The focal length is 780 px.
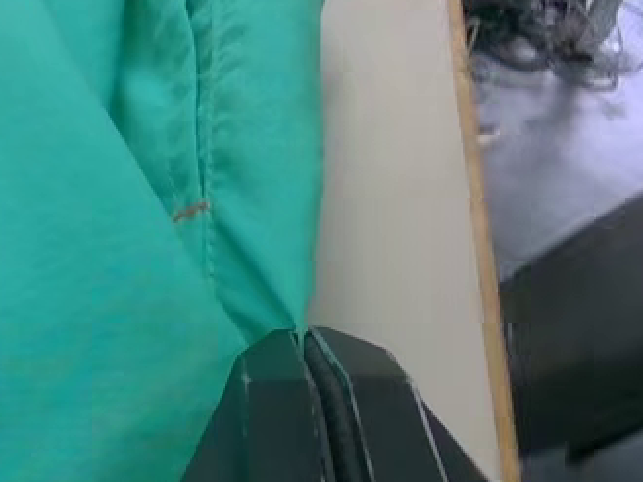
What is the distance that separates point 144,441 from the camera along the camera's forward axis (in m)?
0.089

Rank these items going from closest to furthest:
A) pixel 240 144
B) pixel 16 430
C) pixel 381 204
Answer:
pixel 16 430 → pixel 240 144 → pixel 381 204

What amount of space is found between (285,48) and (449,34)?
0.327 ft

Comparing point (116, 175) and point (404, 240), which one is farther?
point (404, 240)

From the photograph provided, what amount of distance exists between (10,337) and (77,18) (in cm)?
6.5

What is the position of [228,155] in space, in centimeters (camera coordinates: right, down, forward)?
(-1.5, -1.3, 12.1)

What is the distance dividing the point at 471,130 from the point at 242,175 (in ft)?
0.318

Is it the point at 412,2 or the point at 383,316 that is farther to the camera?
the point at 412,2

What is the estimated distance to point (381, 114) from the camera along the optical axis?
0.655ft

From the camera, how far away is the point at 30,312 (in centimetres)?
9.4

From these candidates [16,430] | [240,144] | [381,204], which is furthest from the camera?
[381,204]

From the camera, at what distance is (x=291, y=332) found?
0.277ft

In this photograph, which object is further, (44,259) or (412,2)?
(412,2)

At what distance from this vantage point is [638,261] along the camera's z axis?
0.361 metres

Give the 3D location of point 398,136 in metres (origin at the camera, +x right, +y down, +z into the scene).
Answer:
(0.018, -0.025, 0.195)

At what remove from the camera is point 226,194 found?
116mm

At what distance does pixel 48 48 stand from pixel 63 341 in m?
0.050

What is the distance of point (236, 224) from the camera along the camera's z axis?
0.113 metres

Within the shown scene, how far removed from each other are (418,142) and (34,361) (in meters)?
0.124

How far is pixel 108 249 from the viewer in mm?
100

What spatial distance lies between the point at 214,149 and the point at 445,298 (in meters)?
0.061

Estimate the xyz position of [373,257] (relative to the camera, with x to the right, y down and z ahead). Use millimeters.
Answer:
(10, 4, 162)

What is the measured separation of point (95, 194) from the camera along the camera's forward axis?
105 millimetres
